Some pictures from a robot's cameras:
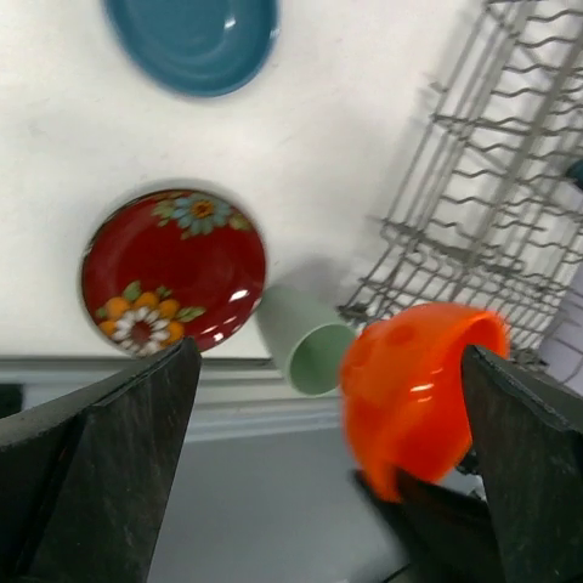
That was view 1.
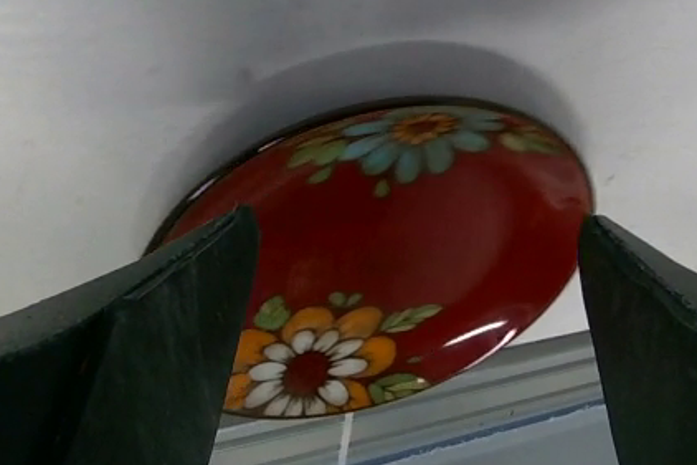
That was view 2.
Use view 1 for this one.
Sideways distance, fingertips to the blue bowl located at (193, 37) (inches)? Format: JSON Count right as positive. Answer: {"right_in": -4.4}
